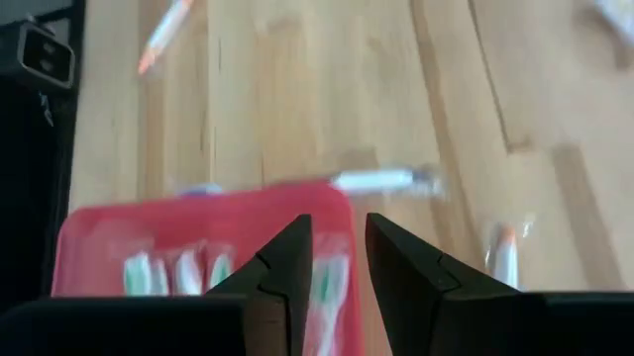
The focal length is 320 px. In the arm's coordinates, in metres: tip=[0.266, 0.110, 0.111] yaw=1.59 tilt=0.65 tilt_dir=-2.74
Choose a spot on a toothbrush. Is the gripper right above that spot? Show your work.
Toothbrush: pixel (382, 180)
Where the gripper would land: (378, 242)
Gap right in the image ≈ 0.006 m
Gap up in the image ≈ 0.042 m
Image right, in the arm's axes = (cos(yaw), sin(yaw)) = (cos(1.59), sin(1.59)) = (-0.019, 1.000)
Image up, in the arm's axes = (-sin(yaw), cos(yaw)) = (-1.000, -0.019)
Move = gap right * image right + gap up * image up = 0.006 * (-0.019, 1.000) + 0.042 * (-1.000, -0.019) = (-0.042, 0.005) m
New position = tip + move = (0.266, 0.110) + (-0.042, 0.005) = (0.224, 0.115) m
Distance to move = sqrt((-0.042)^2 + 0.005^2) = 0.042 m
Lined up (within 0.02 m)? 0.042 >= 0.02, so no
